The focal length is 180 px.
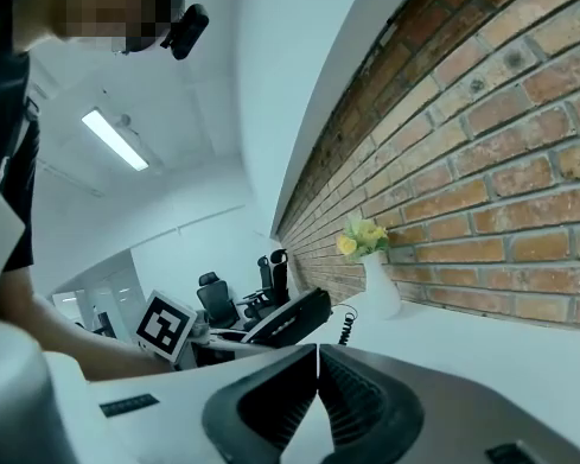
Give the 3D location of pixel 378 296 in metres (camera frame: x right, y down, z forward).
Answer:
(0.244, 0.176, 0.434)

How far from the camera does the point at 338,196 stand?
29.24 inches

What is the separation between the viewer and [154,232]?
275.9 centimetres

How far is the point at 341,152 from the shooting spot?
2.064ft

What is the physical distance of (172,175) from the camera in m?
2.951

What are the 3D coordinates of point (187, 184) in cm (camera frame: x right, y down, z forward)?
(-175.9, -83.0, 295.9)

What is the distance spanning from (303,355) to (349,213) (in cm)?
67.1

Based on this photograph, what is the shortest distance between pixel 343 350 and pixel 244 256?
2934 mm

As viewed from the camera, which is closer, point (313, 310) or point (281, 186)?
point (313, 310)

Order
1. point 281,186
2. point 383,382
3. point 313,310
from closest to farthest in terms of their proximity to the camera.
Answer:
point 383,382 < point 313,310 < point 281,186

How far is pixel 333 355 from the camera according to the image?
0.081 metres

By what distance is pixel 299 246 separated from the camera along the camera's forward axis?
5.595ft

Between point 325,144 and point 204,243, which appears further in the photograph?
point 204,243

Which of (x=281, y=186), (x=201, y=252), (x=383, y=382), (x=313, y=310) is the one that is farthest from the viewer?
(x=201, y=252)

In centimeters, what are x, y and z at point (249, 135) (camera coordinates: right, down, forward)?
(-40.3, -92.2, 166.0)

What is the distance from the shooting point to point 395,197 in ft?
1.430

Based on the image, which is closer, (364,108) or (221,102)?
(364,108)

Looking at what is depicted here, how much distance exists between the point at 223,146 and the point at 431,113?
319.2 centimetres

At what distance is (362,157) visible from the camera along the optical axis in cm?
52.3

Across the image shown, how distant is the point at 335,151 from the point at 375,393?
2.418 feet

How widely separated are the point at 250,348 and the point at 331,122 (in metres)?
0.731

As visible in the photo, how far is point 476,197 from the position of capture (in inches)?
8.80

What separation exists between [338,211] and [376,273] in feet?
1.285
